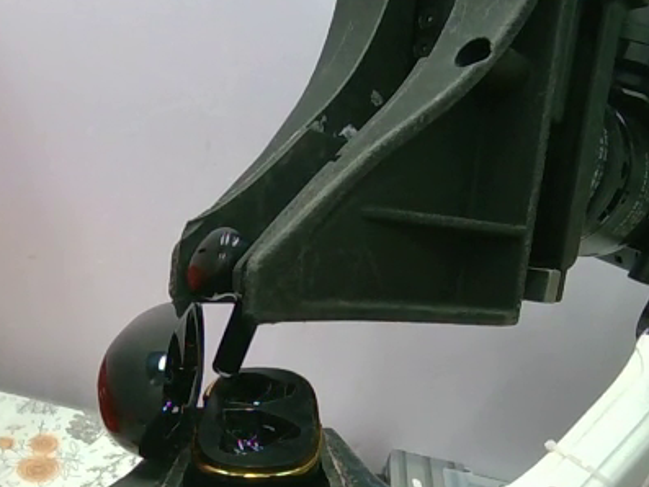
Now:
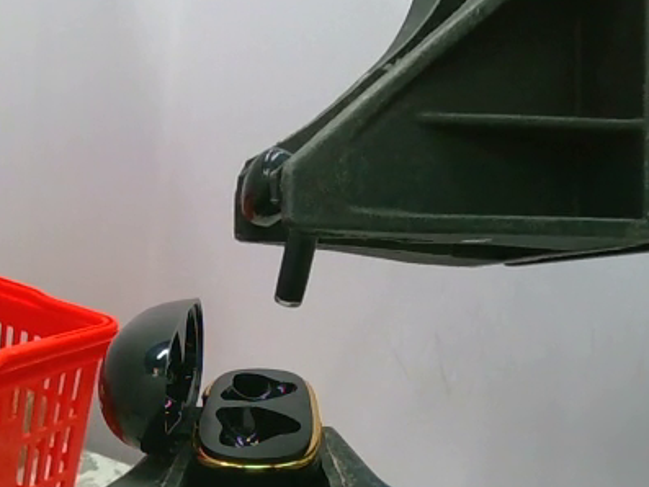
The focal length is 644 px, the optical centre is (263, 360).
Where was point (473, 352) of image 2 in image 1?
hidden
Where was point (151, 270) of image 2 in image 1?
out of view
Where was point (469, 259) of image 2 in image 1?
moved
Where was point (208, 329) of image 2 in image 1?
[49, 240]
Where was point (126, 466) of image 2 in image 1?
out of view
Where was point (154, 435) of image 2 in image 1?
on the gripper
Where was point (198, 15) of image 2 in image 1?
out of view
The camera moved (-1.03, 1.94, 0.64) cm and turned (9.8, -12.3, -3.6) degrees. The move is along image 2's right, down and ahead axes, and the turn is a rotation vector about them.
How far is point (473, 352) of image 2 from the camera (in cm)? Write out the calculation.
Match in image 1: hidden, so can't triangulate
Estimated depth ≈ 63.9 cm
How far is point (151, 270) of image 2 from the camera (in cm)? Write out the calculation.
Match in image 1: out of view, so can't triangulate
Estimated depth ≈ 74.5 cm
